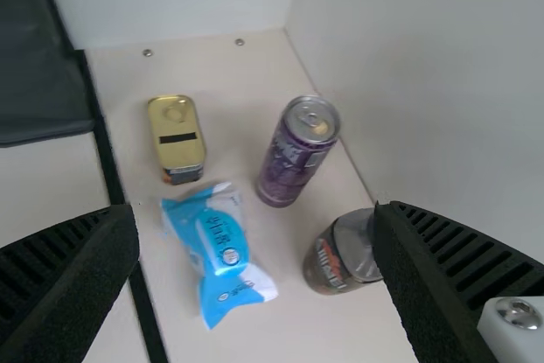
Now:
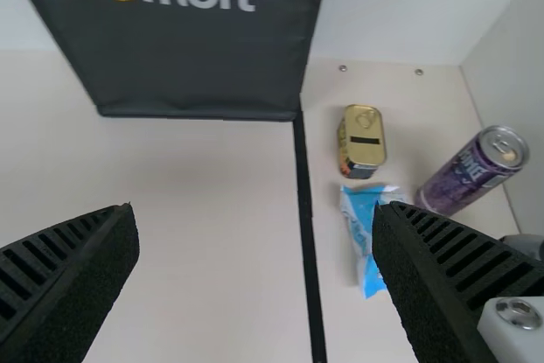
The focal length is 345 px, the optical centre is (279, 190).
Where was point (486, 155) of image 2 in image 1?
[295, 133]
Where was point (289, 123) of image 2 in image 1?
[89, 134]
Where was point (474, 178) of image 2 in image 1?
[293, 161]
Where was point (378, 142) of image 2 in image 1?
[195, 136]
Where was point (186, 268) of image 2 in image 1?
out of view
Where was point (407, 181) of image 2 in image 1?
[244, 172]
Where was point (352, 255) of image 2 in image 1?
[194, 276]
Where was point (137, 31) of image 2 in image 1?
out of view
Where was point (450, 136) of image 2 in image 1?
hidden
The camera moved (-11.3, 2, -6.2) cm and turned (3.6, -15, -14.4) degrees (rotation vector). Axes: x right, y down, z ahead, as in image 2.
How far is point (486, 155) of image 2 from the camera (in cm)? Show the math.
In image 1: (295, 133)
Lens distortion: small
Corrected for the turn = (295, 133) rotated by (-3.6, 15, 14.4) degrees = (399, 170)
Shift in x = 399 - 486 = -87 px
Pixels from centre = 399 - 279 = 120 px
Depth = (focal length · move right - pixels from centre · move ahead) / shift = (345 · (-11.3) - 120 · (-6.2)) / (-87) = (-3898.5 - (-744)) / (-87) = -3154.5 / (-87) = 36.3 cm
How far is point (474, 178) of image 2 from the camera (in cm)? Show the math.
In image 1: (293, 161)
Lens distortion: small
Corrected for the turn = (293, 161) rotated by (-3.6, 15, 14.4) degrees = (390, 198)
Shift in x = 390 - 474 = -84 px
Pixels from centre = 390 - 279 = 111 px
Depth = (focal length · move right - pixels from centre · move ahead) / shift = (345 · (-11.3) - 111 · (-6.2)) / (-84) = (-3898.5 - (-688.2)) / (-84) = -3210.3 / (-84) = 38.2 cm
